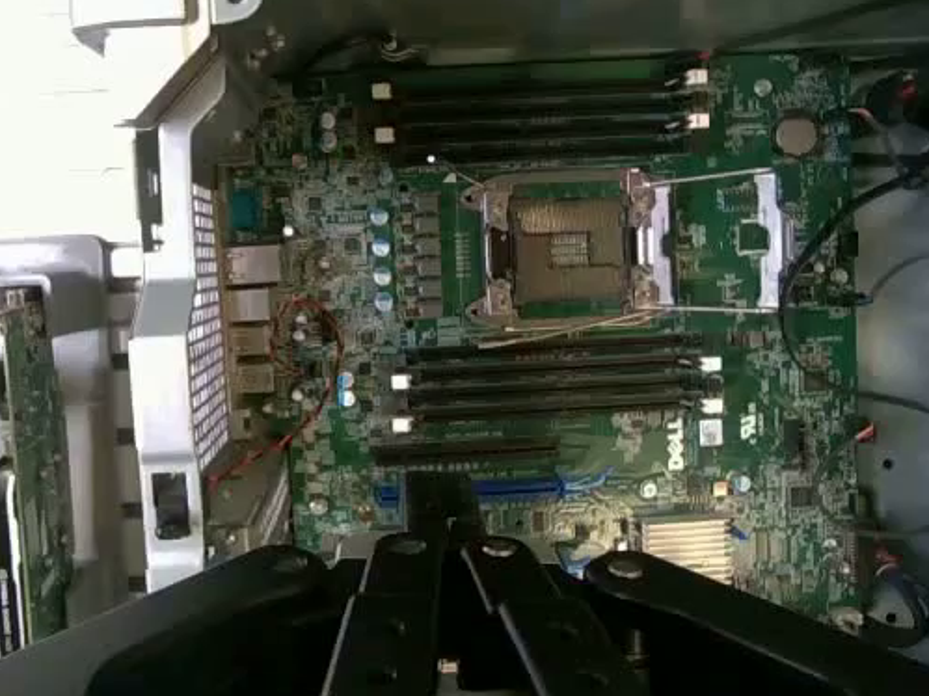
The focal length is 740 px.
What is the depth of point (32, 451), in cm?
31.4
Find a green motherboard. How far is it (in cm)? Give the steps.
Pixel: (619, 412)
Edges: (532, 63), (542, 539)
Span in pixels = sqrt((542 - 532)^2 + (539 - 63)^2) = 476 px
Actual span ≈ 23.5 cm
Depth = focal length * actual span / span in pixels = 740 * 23.5 / 476 = 36.5 cm
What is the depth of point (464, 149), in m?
0.35
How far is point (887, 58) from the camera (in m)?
0.36
